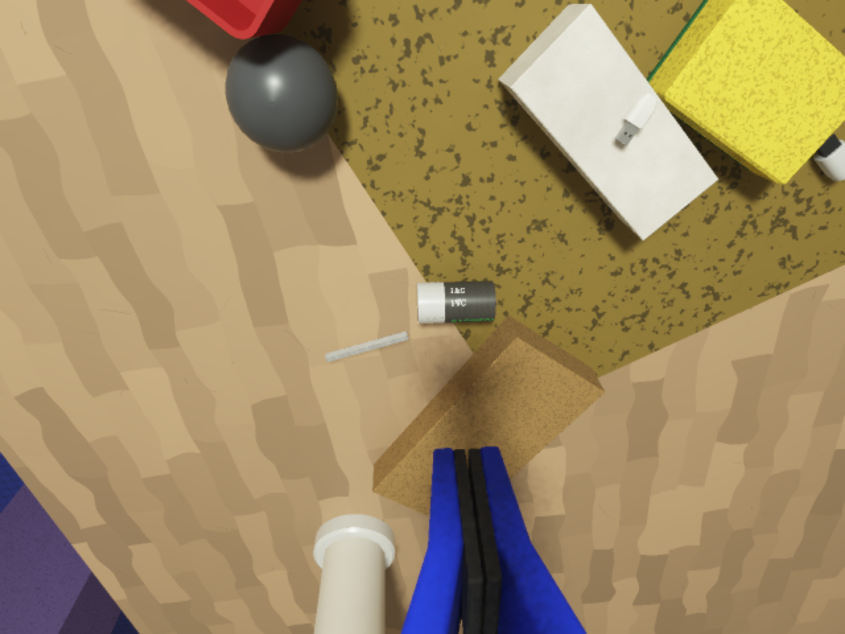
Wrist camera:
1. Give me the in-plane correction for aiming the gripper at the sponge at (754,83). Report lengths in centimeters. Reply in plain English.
To point right at the sponge at (754,83), I need to shift 20.3 cm to the right and 6.1 cm up.
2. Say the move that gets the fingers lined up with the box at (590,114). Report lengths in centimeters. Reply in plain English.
You point straight at the box at (590,114) after moving 10.2 cm to the right and 4.4 cm up.
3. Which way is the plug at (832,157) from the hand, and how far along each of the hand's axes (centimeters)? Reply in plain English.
The three-part move needed to put the fingertips on the plug at (832,157) is 29.2 cm to the right, 1.0 cm up and 29.0 cm forward.
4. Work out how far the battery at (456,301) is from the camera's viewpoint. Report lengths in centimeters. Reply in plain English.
The distance from the camera to the battery at (456,301) is 40.1 cm.
